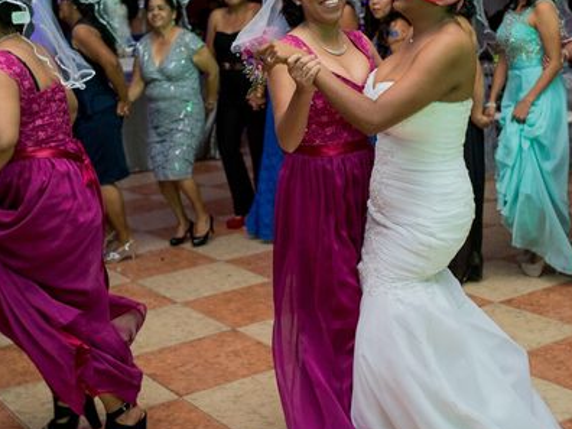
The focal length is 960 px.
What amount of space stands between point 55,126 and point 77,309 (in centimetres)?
59

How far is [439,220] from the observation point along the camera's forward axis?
8.33 feet

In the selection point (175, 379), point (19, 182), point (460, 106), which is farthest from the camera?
point (175, 379)

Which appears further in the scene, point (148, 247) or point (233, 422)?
point (148, 247)

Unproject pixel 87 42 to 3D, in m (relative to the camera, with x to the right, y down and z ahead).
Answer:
(-1.11, -0.96, 5.37)

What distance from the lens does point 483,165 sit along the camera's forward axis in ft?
15.4

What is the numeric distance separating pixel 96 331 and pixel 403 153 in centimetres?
110

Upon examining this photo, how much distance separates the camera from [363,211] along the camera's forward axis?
2.73 metres

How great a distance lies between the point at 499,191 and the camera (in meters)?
4.88

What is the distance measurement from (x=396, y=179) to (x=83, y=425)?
158 centimetres

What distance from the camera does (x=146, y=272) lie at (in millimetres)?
5408

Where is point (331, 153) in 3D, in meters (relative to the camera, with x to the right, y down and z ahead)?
(0.13, -0.17, 2.72)

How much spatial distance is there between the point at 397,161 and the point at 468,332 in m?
0.50

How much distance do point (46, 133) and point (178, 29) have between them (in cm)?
304

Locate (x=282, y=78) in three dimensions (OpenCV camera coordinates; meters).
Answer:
(-0.01, -0.38, 2.65)

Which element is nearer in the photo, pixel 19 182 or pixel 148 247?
pixel 19 182

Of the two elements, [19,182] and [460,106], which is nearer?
[460,106]

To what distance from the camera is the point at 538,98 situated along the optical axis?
4779mm

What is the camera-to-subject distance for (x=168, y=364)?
12.8ft

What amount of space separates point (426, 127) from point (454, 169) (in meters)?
0.16

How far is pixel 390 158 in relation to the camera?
101 inches

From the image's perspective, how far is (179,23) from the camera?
20.0 ft

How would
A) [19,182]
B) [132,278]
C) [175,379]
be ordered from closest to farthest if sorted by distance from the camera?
[19,182], [175,379], [132,278]
